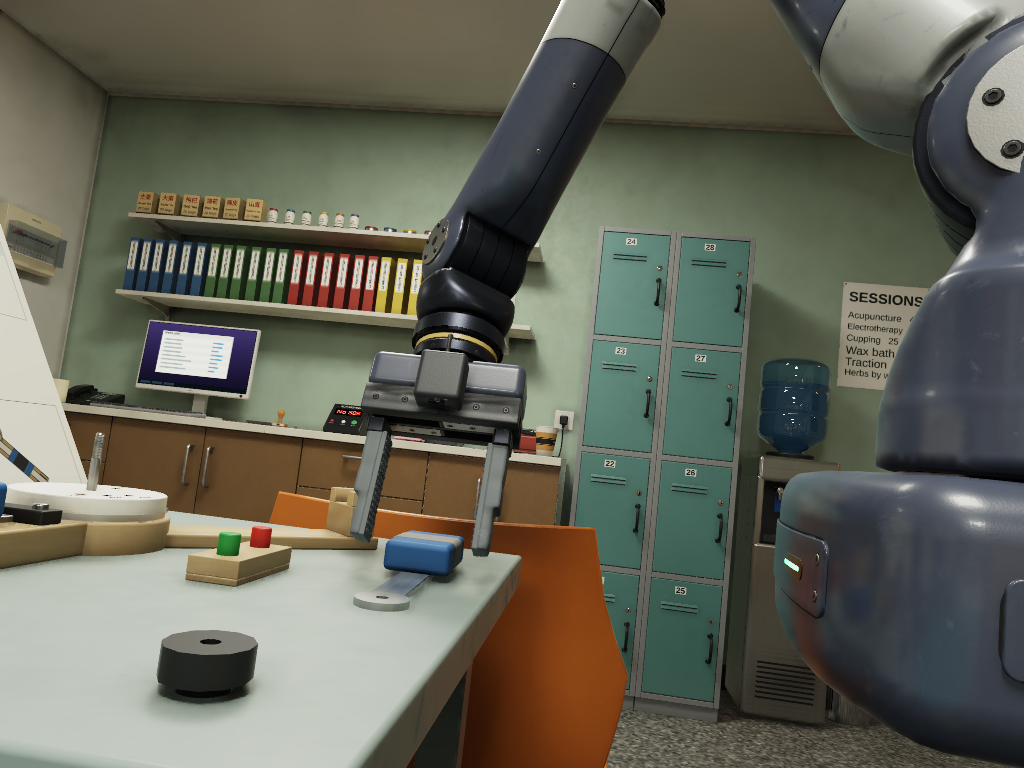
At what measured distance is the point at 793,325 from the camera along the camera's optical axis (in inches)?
125.17

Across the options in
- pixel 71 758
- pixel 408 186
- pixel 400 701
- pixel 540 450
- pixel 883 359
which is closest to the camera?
pixel 71 758

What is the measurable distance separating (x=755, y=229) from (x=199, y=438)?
2.515 m

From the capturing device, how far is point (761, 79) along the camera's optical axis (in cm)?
291.3

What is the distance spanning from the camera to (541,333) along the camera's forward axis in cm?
330.0

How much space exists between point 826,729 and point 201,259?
10.527 feet

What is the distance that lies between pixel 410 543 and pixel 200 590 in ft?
0.451

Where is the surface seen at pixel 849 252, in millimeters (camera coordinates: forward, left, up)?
(3187, -1480, 577)

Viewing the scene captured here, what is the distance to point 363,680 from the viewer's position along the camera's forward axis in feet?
0.868

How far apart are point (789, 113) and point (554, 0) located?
1223 millimetres

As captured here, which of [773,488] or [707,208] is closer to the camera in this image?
[773,488]

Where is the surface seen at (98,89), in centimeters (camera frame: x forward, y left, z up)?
(362.1, 206.0, 146.7)

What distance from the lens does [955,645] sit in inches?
7.89

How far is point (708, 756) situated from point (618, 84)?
2.302 metres

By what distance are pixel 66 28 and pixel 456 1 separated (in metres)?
1.783

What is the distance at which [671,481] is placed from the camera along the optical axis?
8.905ft

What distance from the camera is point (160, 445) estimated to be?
2.873 metres

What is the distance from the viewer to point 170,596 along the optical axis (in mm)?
357

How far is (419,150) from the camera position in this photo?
11.362 ft

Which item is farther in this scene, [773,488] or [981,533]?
[773,488]

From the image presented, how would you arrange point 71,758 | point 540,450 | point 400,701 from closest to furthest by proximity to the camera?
point 71,758 < point 400,701 < point 540,450

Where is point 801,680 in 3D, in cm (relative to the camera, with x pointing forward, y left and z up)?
(269.2, -107.2, -109.8)

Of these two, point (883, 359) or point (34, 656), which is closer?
point (34, 656)
